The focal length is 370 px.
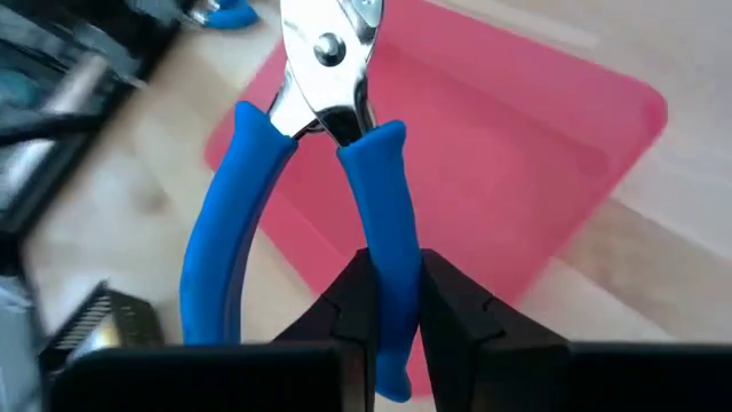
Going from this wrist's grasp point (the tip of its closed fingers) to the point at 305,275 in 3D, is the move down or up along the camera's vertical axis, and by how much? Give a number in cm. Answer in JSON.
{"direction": "down", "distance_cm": 3.9}

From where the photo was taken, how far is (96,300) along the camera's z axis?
1.120 feet

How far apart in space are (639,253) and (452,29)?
0.21 metres

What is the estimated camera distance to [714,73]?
0.21m

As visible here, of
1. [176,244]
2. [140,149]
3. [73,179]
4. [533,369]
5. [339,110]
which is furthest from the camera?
[73,179]

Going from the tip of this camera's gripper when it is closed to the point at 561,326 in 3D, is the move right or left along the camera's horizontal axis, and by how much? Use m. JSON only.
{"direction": "right", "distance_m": 0.102}

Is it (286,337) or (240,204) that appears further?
(240,204)

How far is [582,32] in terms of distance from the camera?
0.834 feet

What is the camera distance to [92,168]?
19.86 inches

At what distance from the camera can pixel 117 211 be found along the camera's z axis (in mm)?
449

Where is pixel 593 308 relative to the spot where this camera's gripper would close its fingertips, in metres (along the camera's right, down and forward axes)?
(0.117, 0.040, 0.097)

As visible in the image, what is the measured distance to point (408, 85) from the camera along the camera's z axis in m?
0.31

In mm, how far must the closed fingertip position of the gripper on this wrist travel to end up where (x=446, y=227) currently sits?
154

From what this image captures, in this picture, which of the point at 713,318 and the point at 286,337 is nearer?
the point at 286,337

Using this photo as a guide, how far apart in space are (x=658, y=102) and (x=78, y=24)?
0.61m

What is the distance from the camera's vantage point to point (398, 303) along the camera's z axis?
89mm

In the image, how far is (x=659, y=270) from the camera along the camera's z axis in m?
0.20

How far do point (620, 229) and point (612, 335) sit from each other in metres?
0.06

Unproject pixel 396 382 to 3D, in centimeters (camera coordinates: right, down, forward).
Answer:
(0.8, 4.6, 9.6)

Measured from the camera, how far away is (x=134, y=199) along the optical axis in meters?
0.44

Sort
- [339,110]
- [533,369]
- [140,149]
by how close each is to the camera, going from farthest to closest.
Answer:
1. [140,149]
2. [339,110]
3. [533,369]

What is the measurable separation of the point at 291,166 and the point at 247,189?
257 millimetres

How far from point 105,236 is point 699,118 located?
0.56 meters

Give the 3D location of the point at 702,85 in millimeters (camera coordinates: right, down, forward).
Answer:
(197, -69, 214)

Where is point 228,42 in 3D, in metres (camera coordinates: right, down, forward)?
(-0.164, -0.194, 0.444)

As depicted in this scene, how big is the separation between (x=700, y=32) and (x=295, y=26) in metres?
0.27

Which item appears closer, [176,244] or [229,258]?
[229,258]
